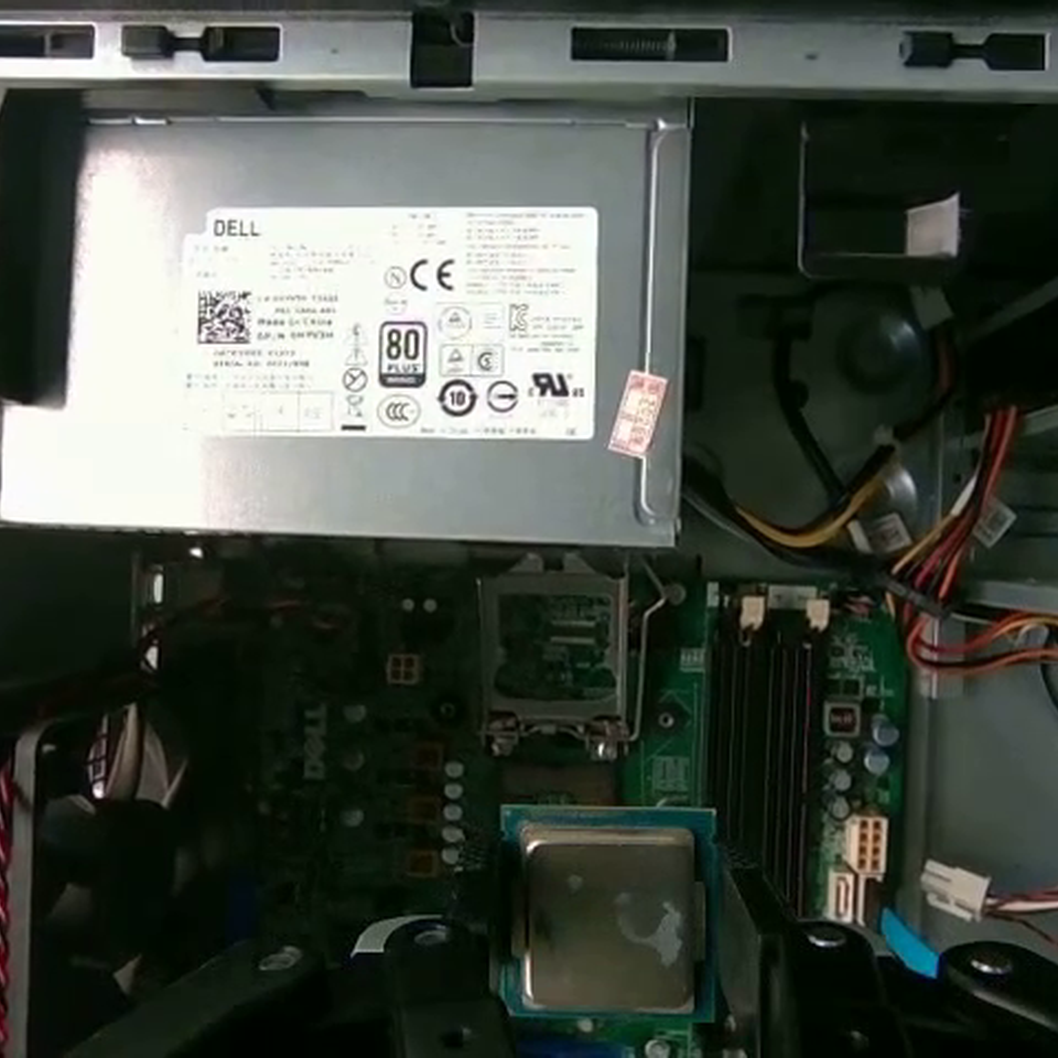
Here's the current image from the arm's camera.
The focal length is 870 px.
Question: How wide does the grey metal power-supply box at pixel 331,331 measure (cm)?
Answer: approx. 8.0 cm

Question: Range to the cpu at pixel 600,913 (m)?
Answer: approx. 0.149 m

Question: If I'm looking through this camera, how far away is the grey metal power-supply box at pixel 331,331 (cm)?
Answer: approx. 16.1 cm

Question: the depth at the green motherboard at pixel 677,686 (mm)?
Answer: approx. 296 mm

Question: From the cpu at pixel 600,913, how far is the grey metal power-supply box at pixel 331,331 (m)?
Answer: approx. 0.114 m

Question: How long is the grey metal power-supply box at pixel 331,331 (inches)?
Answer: approx. 4.5 in

